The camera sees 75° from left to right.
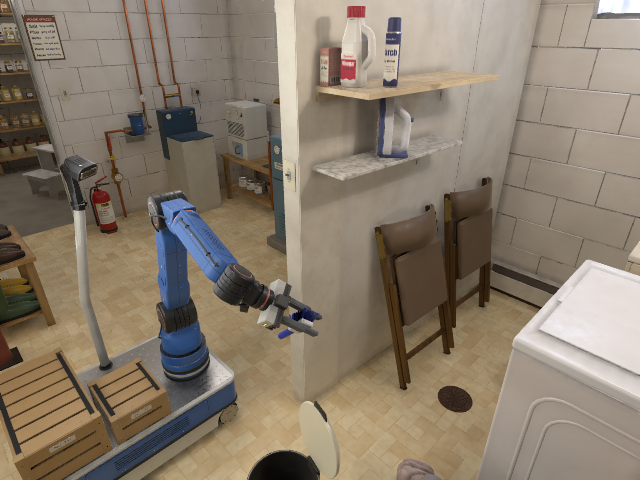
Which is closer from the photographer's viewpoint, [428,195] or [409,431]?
[409,431]

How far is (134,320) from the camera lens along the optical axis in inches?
106.78

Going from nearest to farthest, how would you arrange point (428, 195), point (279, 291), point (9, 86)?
point (279, 291), point (428, 195), point (9, 86)

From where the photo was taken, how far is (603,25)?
6.952ft

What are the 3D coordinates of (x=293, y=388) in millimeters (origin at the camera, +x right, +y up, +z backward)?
(-137, -768, -2152)

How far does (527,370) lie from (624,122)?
1.698 meters

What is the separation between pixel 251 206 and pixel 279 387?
99.56 inches

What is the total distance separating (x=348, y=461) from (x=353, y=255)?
0.912m

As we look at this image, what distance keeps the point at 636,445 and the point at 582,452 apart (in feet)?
0.508

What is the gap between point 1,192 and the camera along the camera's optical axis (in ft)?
15.721

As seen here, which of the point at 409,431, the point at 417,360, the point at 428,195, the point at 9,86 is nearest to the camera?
the point at 409,431

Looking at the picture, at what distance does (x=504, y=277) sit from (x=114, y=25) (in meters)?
3.796

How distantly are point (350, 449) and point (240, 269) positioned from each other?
4.039ft

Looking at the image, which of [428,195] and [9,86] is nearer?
[428,195]

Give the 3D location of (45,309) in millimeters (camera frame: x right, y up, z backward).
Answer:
(-1720, -436, -2607)

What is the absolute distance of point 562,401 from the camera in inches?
46.48

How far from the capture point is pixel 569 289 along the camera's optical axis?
4.708 feet

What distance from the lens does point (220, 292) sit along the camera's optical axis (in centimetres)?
107.2

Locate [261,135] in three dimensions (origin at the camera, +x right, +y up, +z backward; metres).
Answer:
(-0.588, 1.050, -4.179)

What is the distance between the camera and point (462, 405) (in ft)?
6.886

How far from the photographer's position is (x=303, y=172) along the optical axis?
155.5cm

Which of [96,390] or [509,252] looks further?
[509,252]

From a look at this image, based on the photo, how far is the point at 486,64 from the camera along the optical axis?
2.136 m
